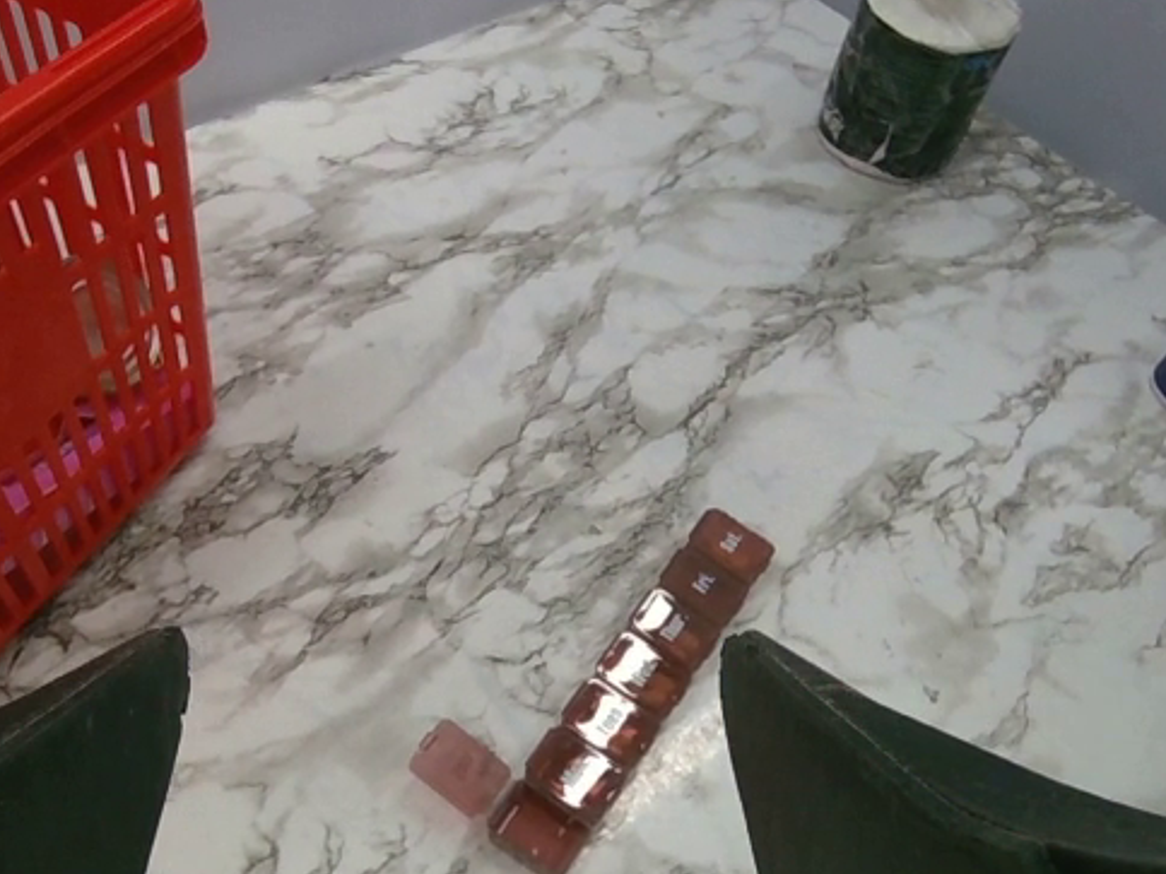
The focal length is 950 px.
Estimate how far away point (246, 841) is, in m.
0.407
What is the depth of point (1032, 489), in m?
0.524
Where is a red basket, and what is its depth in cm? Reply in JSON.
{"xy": [78, 355], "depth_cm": 37.9}
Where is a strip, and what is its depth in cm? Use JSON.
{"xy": [644, 663], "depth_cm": 43.2}
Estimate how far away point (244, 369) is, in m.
0.550
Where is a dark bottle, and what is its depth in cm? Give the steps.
Location: (914, 66)
Endpoints: (847, 31), (981, 98)
Apparent span = √((981 − 847)² + (98 − 31)²) = 150 px
Real span ≈ 9.8 cm
Depth = focal length × real span / apparent span = 950 × 9.8 / 150 = 62.1 cm
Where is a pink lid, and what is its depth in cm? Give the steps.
Location: (461, 766)
Endpoints: (424, 739), (497, 798)
Apparent span = √((497 − 424)² + (798 − 739)²) = 94 px
Real span ≈ 4.0 cm
Depth = focal length × real span / apparent span = 950 × 4.0 / 94 = 40.4 cm
